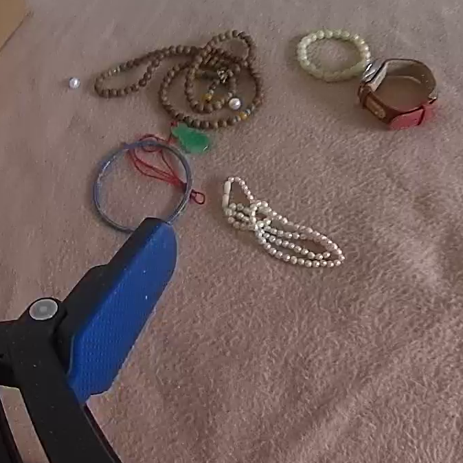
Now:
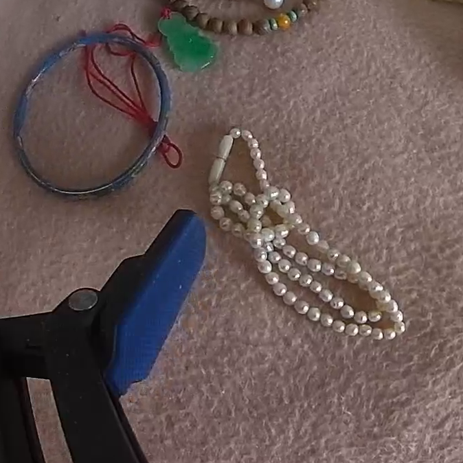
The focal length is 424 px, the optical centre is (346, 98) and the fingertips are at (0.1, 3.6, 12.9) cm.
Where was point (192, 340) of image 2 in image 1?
[231, 289]
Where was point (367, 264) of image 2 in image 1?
[317, 229]
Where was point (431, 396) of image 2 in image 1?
[370, 292]
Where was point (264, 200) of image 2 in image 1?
[254, 208]
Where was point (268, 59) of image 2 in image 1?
[239, 138]
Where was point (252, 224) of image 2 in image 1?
[251, 221]
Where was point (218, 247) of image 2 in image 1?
[235, 238]
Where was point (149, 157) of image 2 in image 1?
[186, 202]
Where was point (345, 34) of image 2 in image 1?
[280, 115]
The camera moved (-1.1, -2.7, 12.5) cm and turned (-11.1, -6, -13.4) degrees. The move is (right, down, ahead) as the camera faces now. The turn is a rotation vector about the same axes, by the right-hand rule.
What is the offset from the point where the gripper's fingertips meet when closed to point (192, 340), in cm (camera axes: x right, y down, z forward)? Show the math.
Same point in image 1: (231, 289)
Lens distortion: too large to triangulate
Depth by eye ≈ 11.0 cm
Right of the camera ≈ -4.8 cm
Down from the camera ≈ 7.5 cm
Offset = (right, down, depth) - fingertips = (-4.8, 7.5, 11.0) - (0.1, 3.6, 12.9) = (-4.9, 3.9, -1.9) cm
Would the fingertips close on that exact spot? no
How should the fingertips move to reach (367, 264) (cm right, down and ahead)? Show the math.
Same point in image 1: (317, 229)
Lens distortion: large, but it mostly cancels out here
With the camera's turn undone = (317, 229) rotated by (11.1, 6, 13.4) degrees = (342, 139)
Disparity in y = 139 - 264 = -125 px
Pixels from centre = 139 - 98 = 41 px
Depth = (focal length * move down - pixels from centre * move ahead) / disparity = (424 * (-2.7) - 41 * 12.5) / (-125) = (-1144.8 - 512.5) / (-125) = -1657.3 / (-125) = 13.3 cm
Right of the camera ≈ 0.7 cm
Down from the camera ≈ 5.5 cm
Offset = (right, down, depth) - fingertips = (0.7, 5.5, 13.3) - (0.1, 3.6, 12.9) = (0.6, 1.9, 0.4) cm
Would the fingertips close on that exact spot? no
